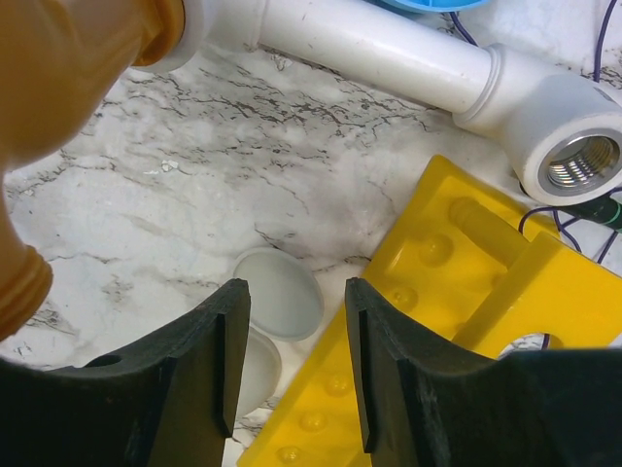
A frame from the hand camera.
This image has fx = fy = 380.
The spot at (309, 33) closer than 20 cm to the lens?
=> Yep.
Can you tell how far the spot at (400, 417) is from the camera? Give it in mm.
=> About 61 mm.
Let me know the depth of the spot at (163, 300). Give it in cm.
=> 20.4 cm from the camera.
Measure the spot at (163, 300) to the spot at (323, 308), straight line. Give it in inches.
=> My estimate is 3.4 in.
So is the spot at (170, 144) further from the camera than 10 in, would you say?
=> Nope.
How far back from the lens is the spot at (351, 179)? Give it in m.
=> Somewhere near 0.184 m.
